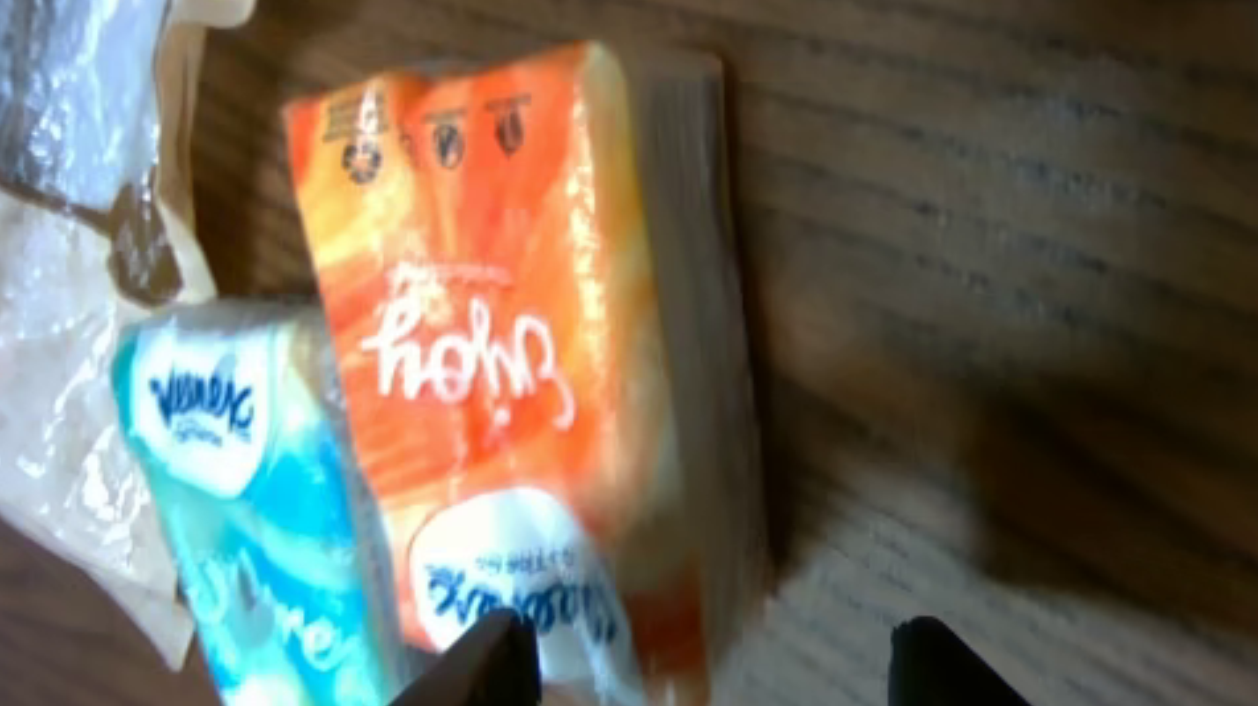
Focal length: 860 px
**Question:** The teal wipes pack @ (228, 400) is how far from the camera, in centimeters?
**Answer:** roughly 11.8 centimeters

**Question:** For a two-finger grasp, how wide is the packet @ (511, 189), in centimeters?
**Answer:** roughly 4.9 centimeters

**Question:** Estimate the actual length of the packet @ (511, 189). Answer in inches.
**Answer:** roughly 2.7 inches

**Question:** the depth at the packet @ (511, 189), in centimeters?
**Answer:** roughly 8.7 centimeters

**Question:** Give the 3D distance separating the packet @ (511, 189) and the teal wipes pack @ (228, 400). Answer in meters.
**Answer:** roughly 0.061 meters

